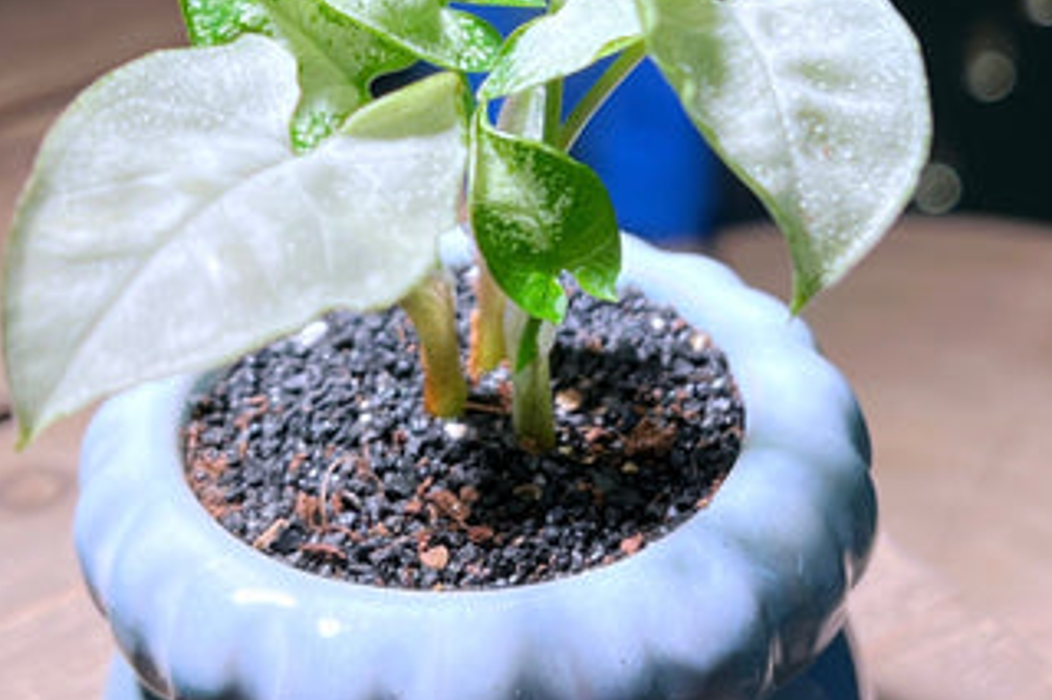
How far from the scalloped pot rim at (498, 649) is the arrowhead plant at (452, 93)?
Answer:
58 mm.
